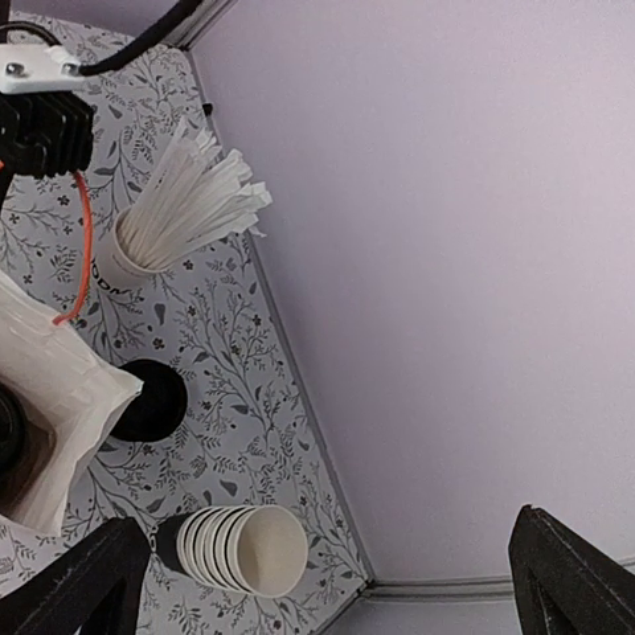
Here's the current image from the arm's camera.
Prompt: Is the gripper going to be short of the white paper bag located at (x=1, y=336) even after moving 10 cm in the direction it points?
Response: yes

Prompt: teleop check: sideways distance from claw to the white paper bag, in centimeters? Round it. Reply in plain English.
Response: The left-right offset of the white paper bag with respect to the end effector is 21 cm to the left.

